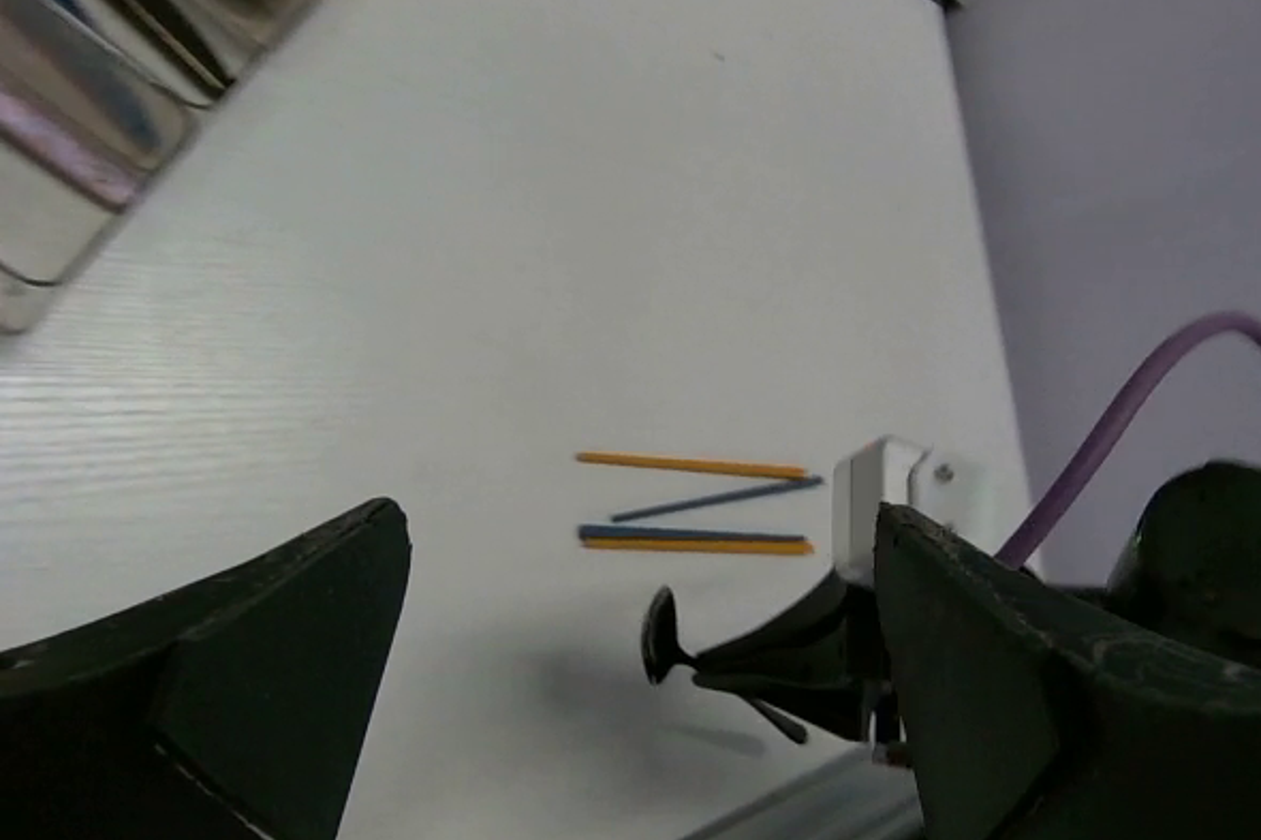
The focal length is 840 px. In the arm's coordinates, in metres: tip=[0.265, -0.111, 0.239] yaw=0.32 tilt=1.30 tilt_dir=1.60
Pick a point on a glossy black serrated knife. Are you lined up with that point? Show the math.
Glossy black serrated knife: pixel (159, 26)
Where the gripper would land, going straight down: (207, 595)
Offset right in the image ≈ -0.053 m
Offset up in the image ≈ 0.211 m
Image right, in the arm's axes = (cos(yaw), sin(yaw)) = (cos(0.32), sin(0.32)) = (0.949, 0.315)
Image up, in the arm's axes = (-sin(yaw), cos(yaw)) = (-0.315, 0.949)
Move = offset right × image right + offset up × image up = -0.053 × (0.949, 0.315) + 0.211 × (-0.315, 0.949) = (-0.117, 0.184) m
New position = tip + move = (0.265, -0.111) + (-0.117, 0.184) = (0.148, 0.073) m
Distance to move = √((-0.117)² + 0.184²) = 0.218 m
Lined up (within 0.02 m)? 0.218 ≥ 0.02, so no
